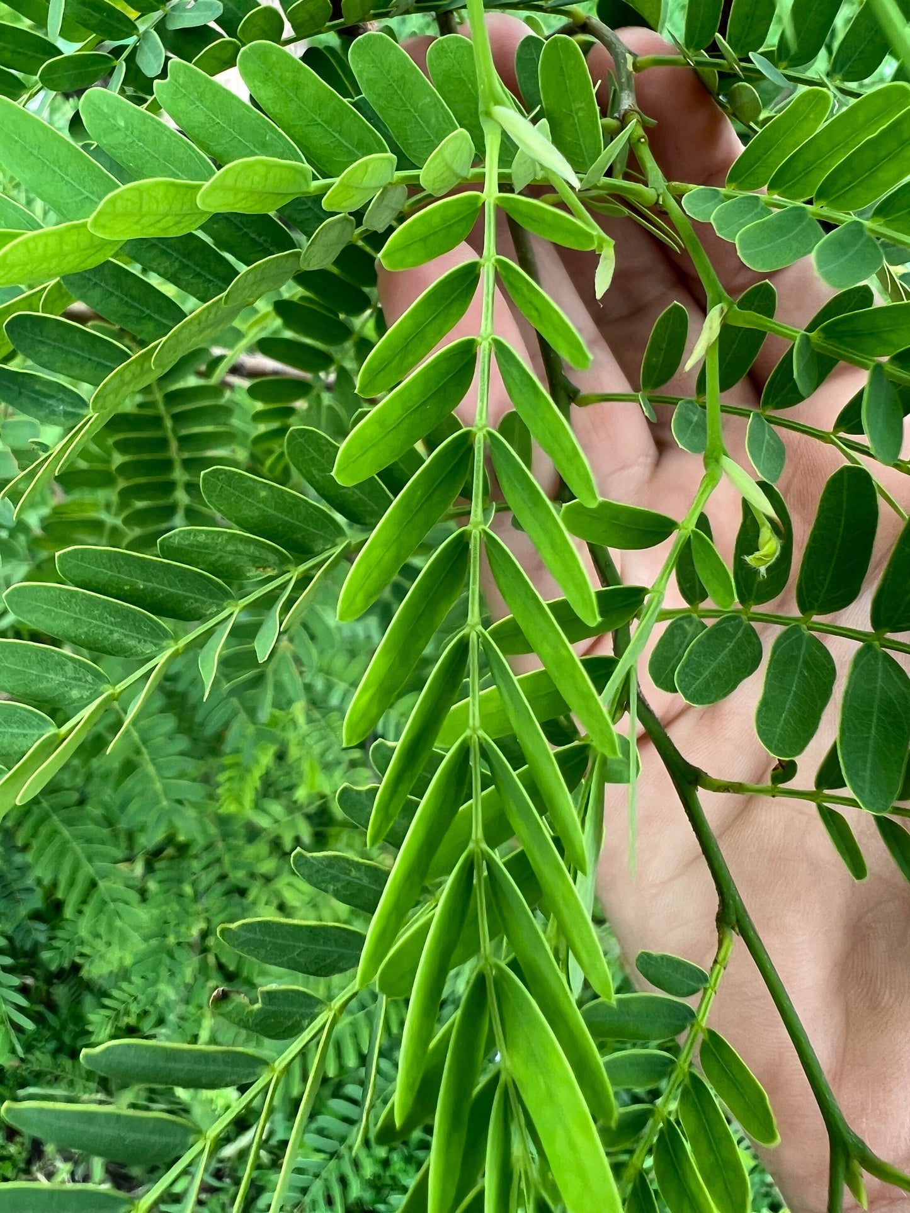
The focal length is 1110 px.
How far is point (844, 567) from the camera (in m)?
0.19
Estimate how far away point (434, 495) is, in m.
0.14
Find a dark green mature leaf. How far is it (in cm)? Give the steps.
Location: (174, 1064)
Edge pixels: (79, 1059), (264, 1069)
Apparent span = √((264 − 79)² + (1069 − 1059)²) = 185 px
Physical span ≈ 2.8 cm
Distance = focal length × physical span / apparent span = 1110 × 2.8 / 185 = 16.8 cm
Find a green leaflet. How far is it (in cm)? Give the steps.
Location: (550, 990)
Edge pixels: (487, 854), (611, 1121)
Apparent span = √((611 − 487)² + (1121 − 854)²) = 294 px
Physical span ≈ 3.4 cm
Distance = focal length × physical span / apparent span = 1110 × 3.4 / 294 = 12.8 cm
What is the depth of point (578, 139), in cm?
18.6
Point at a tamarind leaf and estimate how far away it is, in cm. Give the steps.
Location: (431, 982)
Edge pixels: (397, 1121), (467, 851)
Apparent span = √((467 − 397)² + (1121 − 851)²) = 279 px
Physical span ≈ 3.2 cm
Distance = focal length × physical span / apparent span = 1110 × 3.2 / 279 = 12.7 cm
